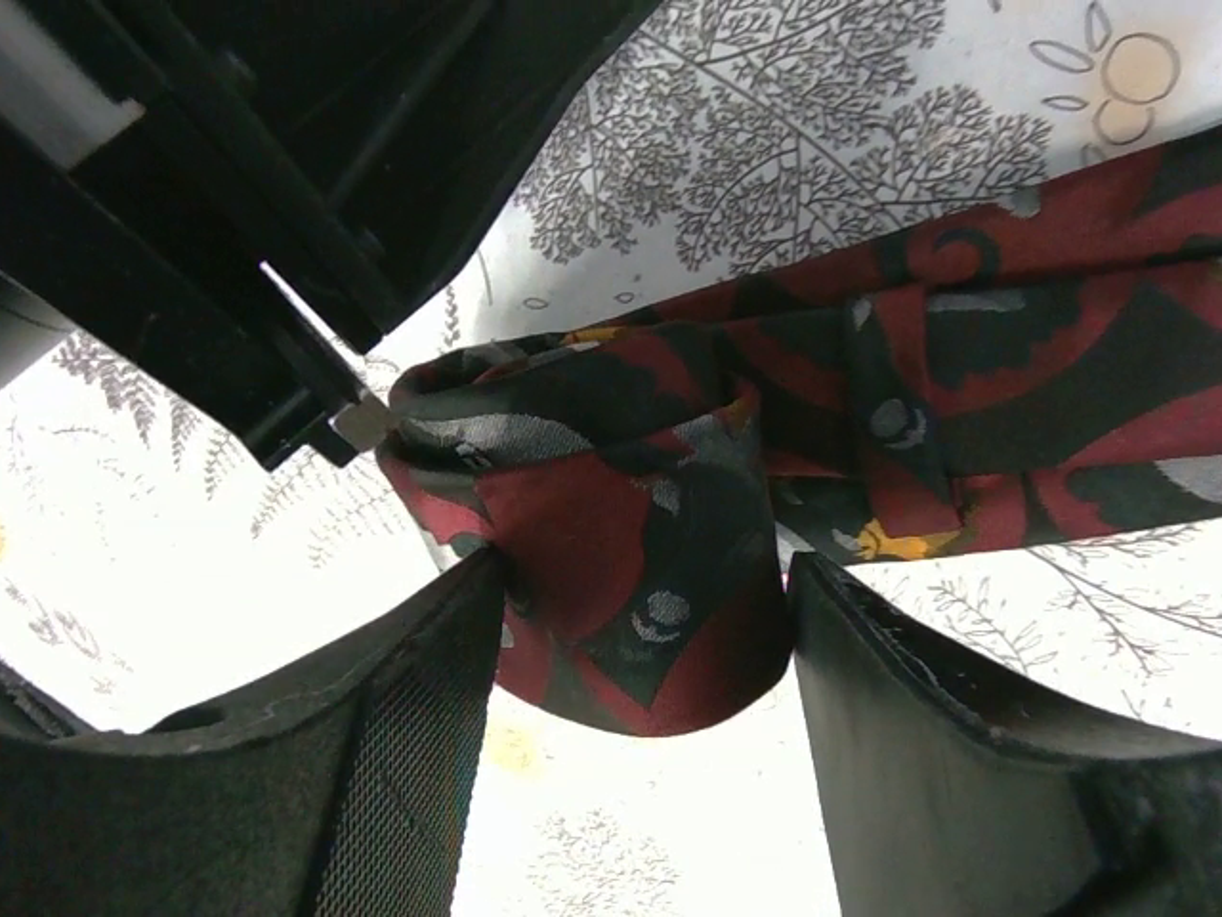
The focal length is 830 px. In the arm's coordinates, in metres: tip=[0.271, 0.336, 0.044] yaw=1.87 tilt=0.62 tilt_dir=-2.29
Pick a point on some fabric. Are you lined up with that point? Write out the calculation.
Fabric: pixel (1135, 352)
Going straight down, the gripper lands at: (646, 569)
Gap right in the image ≈ 0.074 m
Gap up in the image ≈ 0.040 m
Image right, in the arm's axes = (cos(yaw), sin(yaw)) = (cos(1.87), sin(1.87)) = (-0.295, 0.956)
Image up, in the arm's axes = (-sin(yaw), cos(yaw)) = (-0.956, -0.295)
Move = gap right × image right + gap up × image up = 0.074 × (-0.295, 0.956) + 0.040 × (-0.956, -0.295) = (-0.060, 0.059) m
Target = tip + move = (0.271, 0.336) + (-0.060, 0.059) = (0.211, 0.395) m
Distance to move = √((-0.060)² + 0.059²) = 0.084 m
Lined up (within 0.02 m)? 0.084 ≥ 0.02, so no
